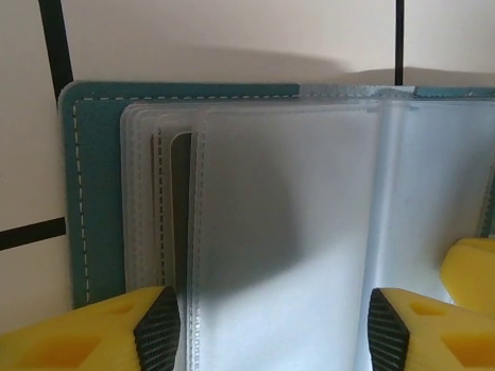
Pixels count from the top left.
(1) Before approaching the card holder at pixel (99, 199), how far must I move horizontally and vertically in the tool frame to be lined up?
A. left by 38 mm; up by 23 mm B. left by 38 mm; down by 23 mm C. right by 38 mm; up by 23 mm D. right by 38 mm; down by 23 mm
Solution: A
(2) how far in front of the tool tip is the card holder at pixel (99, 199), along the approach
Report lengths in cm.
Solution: 0.8 cm
